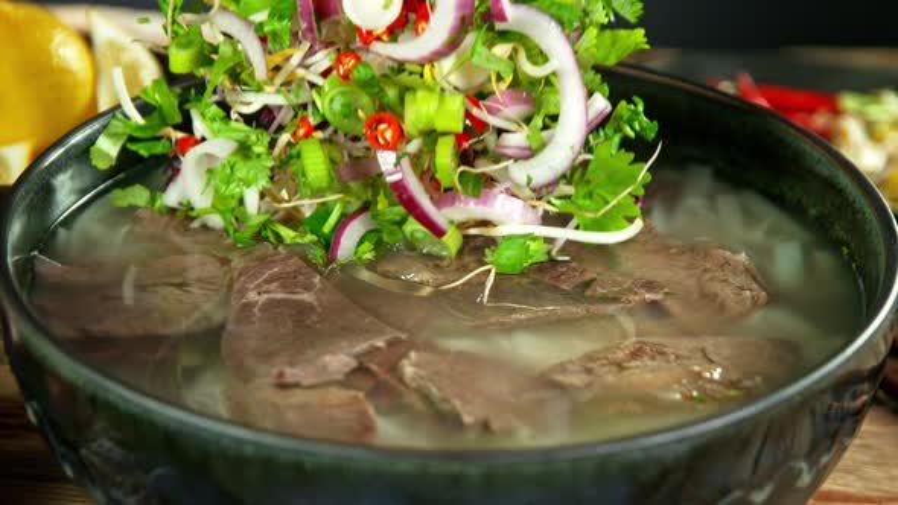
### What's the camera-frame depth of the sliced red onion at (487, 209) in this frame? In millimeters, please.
Its depth is about 400 millimeters.

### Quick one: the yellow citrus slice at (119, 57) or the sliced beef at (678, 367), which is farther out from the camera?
The yellow citrus slice is further away.

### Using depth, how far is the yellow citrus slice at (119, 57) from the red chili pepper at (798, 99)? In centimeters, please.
approx 30.2 centimeters

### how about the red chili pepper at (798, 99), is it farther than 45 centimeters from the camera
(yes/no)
Yes

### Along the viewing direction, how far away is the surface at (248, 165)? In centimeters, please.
The surface at (248, 165) sits about 40.3 centimeters away.

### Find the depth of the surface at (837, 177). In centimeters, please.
The surface at (837, 177) sits about 41.2 centimeters away.

